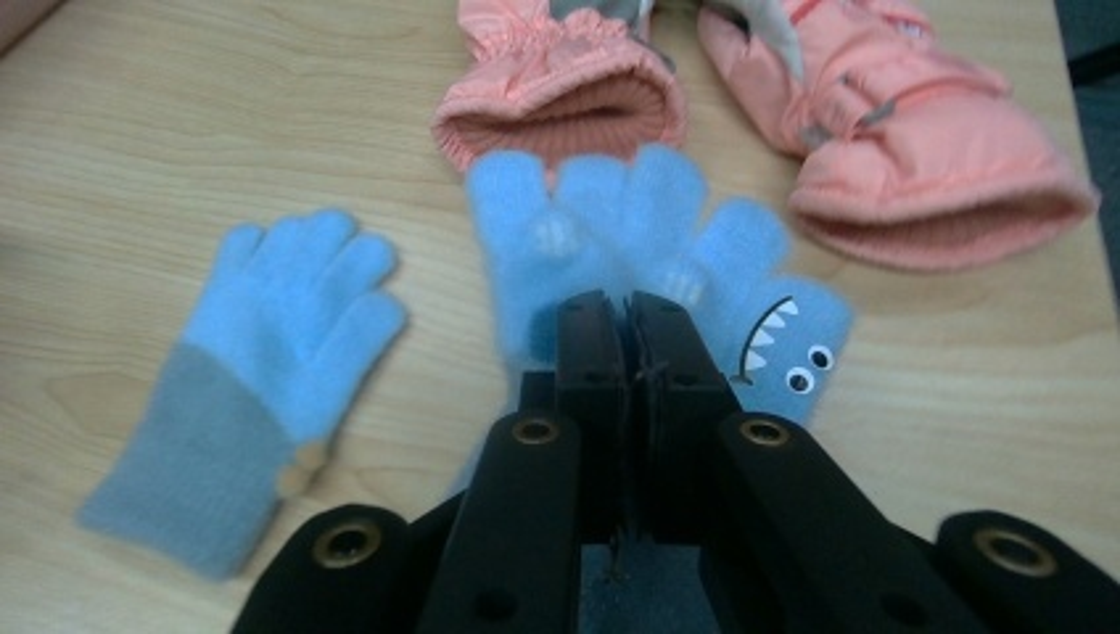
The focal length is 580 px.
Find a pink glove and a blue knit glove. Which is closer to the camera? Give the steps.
Pink glove: at (939, 183), depth ~ 18.1 cm
Blue knit glove: at (294, 323), depth ~ 20.5 cm
Depths: 18.1 < 20.5
Answer: pink glove
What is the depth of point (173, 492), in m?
0.174
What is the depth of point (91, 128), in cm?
27.8
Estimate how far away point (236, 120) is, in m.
0.276
